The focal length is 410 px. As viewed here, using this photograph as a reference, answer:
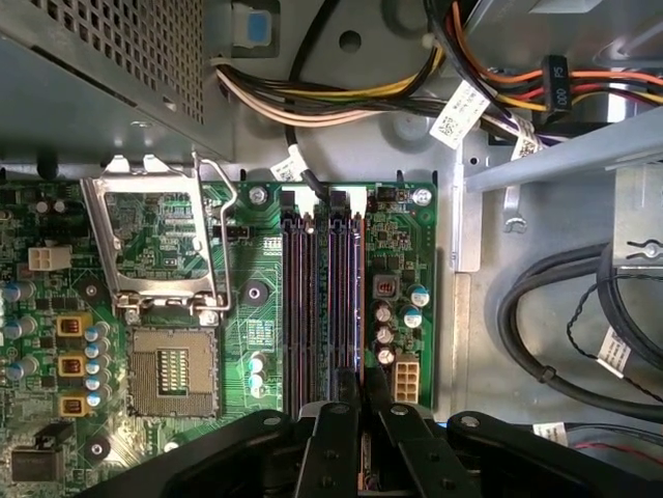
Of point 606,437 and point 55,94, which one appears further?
point 606,437

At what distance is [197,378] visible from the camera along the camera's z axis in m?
0.186

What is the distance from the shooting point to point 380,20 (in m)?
0.185

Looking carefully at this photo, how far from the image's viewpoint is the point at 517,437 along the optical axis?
0.099 metres

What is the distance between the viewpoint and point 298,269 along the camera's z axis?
17.5 centimetres

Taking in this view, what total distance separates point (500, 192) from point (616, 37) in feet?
0.236

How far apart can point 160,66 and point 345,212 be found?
0.275 feet

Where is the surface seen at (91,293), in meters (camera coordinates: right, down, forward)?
(-0.110, 0.018, 0.185)

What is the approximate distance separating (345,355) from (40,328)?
0.141 meters

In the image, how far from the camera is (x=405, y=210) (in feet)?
0.593

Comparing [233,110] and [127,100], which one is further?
[233,110]

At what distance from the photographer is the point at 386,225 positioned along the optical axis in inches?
7.14

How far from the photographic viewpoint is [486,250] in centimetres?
19.6

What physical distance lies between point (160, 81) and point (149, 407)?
0.144m

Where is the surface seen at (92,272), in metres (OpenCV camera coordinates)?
(-0.109, 0.009, 0.185)

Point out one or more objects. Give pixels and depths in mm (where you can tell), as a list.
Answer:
- motherboard (260, 312): 185 mm
- open CPU socket (171, 367): 187 mm
- cables (456, 115)

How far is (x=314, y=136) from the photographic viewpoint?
188mm
